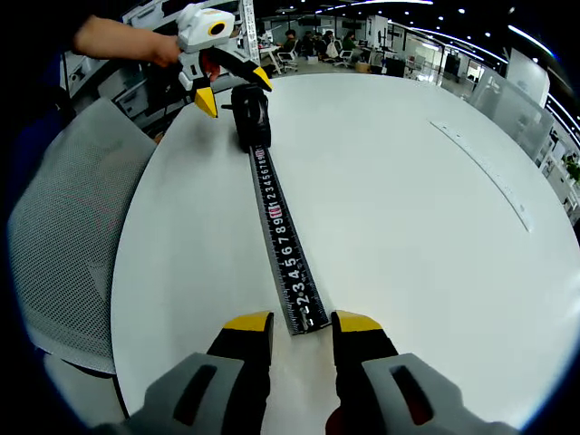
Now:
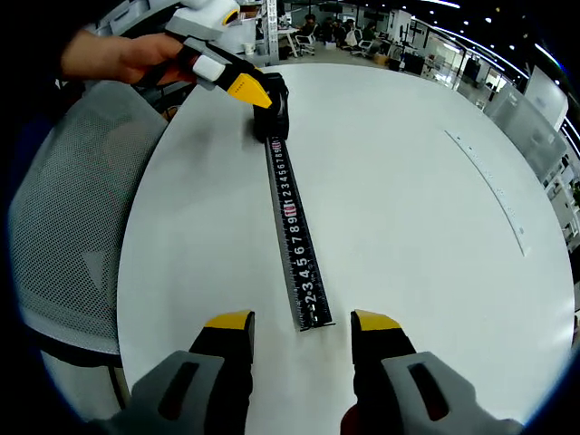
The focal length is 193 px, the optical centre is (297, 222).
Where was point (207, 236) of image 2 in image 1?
[197, 244]
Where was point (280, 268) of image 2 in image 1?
[269, 270]
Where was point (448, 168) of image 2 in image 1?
[436, 159]
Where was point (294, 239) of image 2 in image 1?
[280, 240]
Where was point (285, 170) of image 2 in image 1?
[269, 175]
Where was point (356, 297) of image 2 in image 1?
[351, 297]
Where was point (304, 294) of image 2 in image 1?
[295, 295]
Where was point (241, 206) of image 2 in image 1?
[229, 213]
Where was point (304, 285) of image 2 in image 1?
[294, 287]
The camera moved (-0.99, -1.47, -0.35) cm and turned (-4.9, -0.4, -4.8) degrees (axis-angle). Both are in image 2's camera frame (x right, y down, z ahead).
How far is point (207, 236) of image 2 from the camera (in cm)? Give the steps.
Same point in image 1: (197, 244)
Lens distortion: too large to triangulate
Depth by eye ≈ 17.6 cm
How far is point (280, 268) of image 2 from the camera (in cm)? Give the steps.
Same point in image 1: (269, 270)
Lens distortion: small
With the camera's turn undone = (269, 270) rotated by (4.9, 0.4, 4.8) degrees = (268, 250)
Parallax in y = 250 − 268 = -18 px
Pixels from centre = 250 − 222 = 28 px
Depth = (focal length × move down − pixels from centre × move ahead) ÷ parallax = (193 × (-1.47) − 28 × (-0.35)) ÷ (-18) = (-283.71 − (-9.8)) ÷ (-18) = -273.91 ÷ (-18) = 15.2 cm
